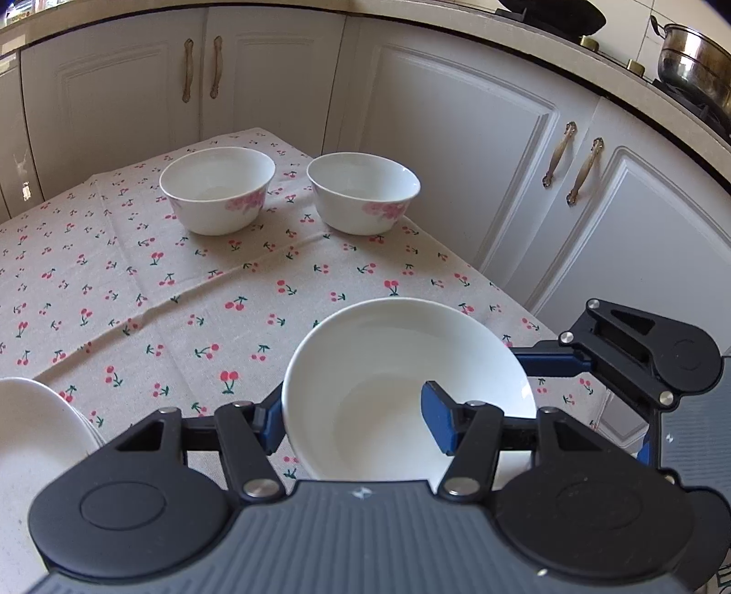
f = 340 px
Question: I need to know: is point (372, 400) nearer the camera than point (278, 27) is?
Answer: yes

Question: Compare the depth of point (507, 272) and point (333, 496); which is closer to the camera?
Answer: point (333, 496)

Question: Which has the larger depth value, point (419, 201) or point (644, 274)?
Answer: point (419, 201)

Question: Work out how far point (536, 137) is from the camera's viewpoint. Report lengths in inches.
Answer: 20.6 inches

